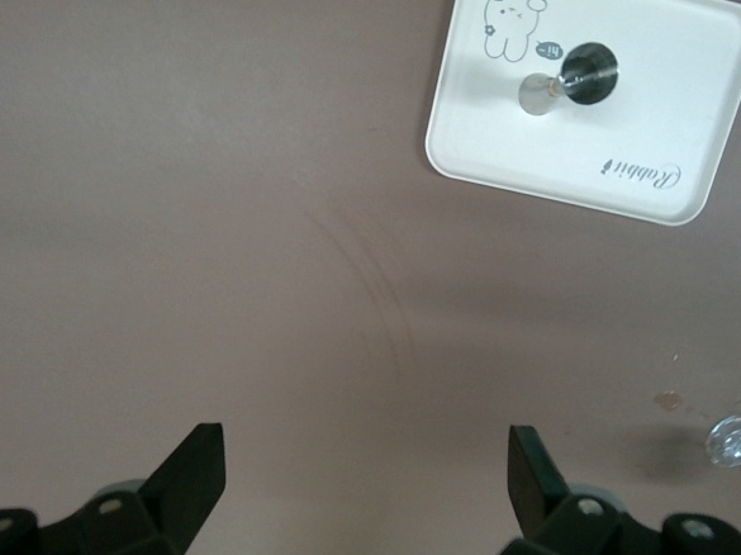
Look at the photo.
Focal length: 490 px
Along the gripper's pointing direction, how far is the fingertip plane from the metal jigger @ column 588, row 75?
approximately 23.7 cm
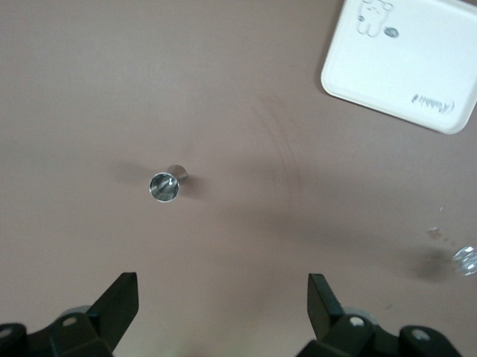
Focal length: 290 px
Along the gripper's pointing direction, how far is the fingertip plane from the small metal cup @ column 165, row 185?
approximately 30.8 cm
